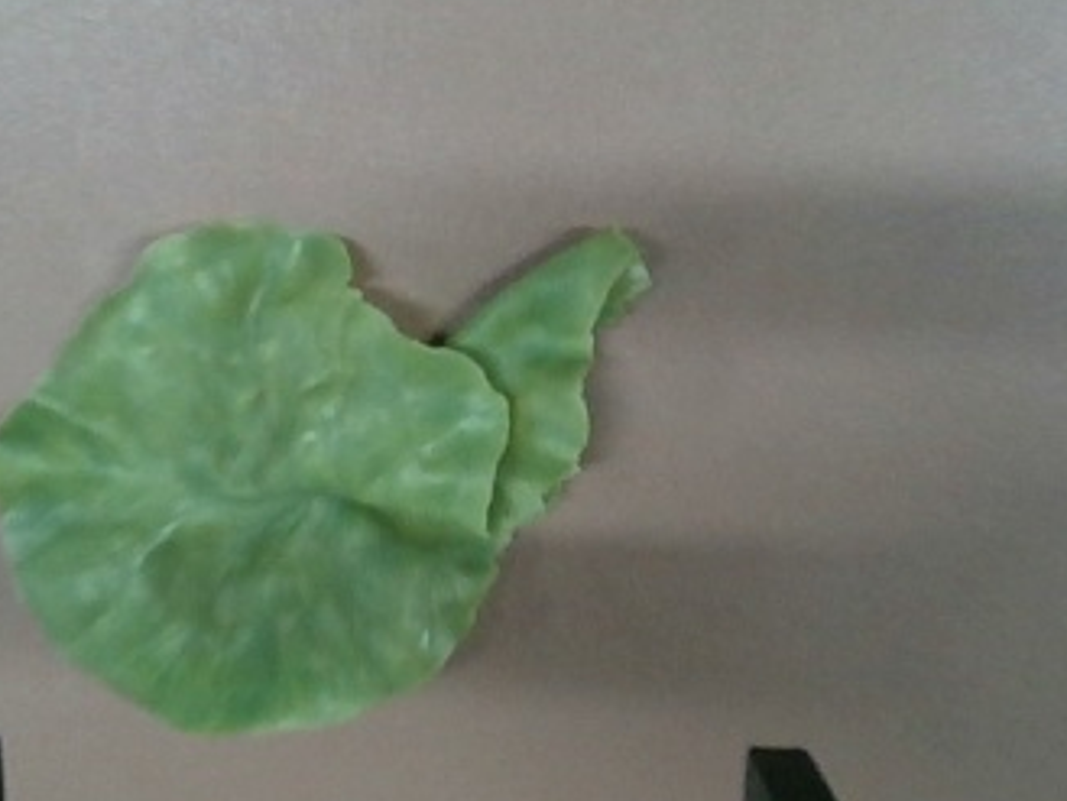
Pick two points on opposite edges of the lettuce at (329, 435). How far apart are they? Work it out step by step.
Actual size ≈ 9.8 cm
Opposite edges: (113, 290), (501, 551)
Size in the image = √((501 - 113)² + (551 - 290)²) = 468 px
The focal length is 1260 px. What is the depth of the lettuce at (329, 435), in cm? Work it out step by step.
Depth = focal length · actual size / size in the image = 1260 · 9.8 / 468 = 26.4 cm
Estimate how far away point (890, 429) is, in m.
0.269
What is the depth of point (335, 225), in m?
0.261
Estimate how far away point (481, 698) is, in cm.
28.1
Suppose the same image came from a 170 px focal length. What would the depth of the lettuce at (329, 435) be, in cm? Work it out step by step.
Depth = focal length · actual size / size in the image = 170 · 9.8 / 468 = 3.6 cm
